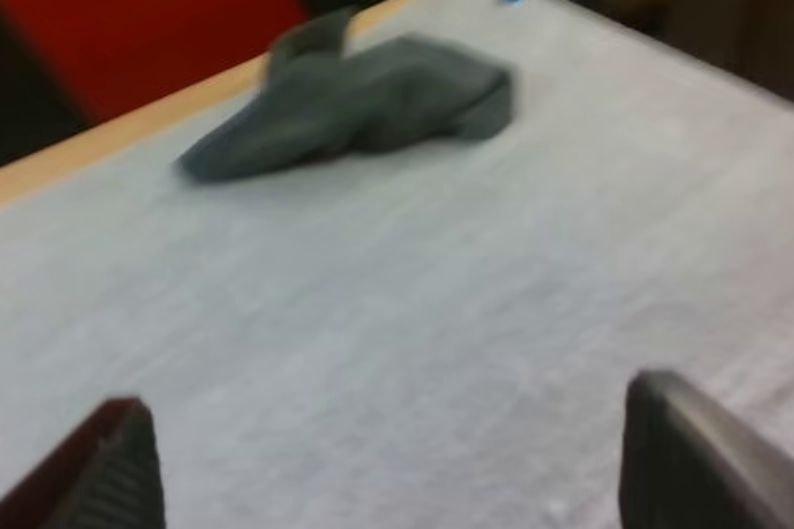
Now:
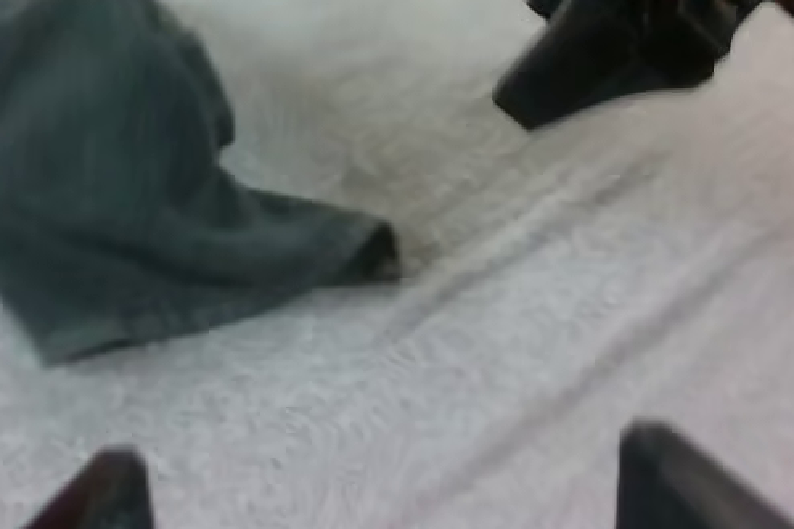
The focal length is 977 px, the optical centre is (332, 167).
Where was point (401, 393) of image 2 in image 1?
out of view
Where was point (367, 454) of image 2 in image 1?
out of view
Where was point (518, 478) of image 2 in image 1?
out of view
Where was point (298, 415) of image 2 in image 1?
out of view
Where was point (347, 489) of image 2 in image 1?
out of view
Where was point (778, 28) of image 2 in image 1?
out of view
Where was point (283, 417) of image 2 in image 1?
out of view
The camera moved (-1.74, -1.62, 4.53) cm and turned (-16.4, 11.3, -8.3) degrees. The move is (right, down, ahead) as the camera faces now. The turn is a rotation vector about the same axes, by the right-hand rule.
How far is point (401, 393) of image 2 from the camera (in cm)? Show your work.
In image 1: out of view, so can't triangulate
Estimated depth ≈ 42.3 cm
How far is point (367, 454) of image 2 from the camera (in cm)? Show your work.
In image 1: out of view, so can't triangulate
Estimated depth ≈ 40.6 cm
